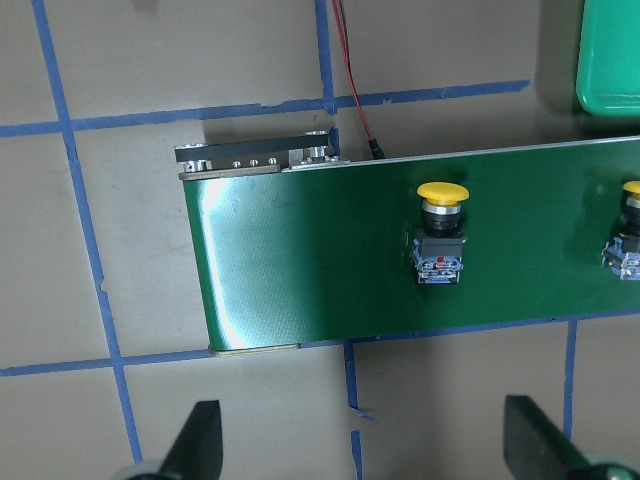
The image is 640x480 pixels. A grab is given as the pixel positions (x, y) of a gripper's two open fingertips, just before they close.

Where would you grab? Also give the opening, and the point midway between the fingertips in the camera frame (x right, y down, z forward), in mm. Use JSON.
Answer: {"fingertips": [[402, 230], [473, 234]], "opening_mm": 59, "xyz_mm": [94, -8, 377]}

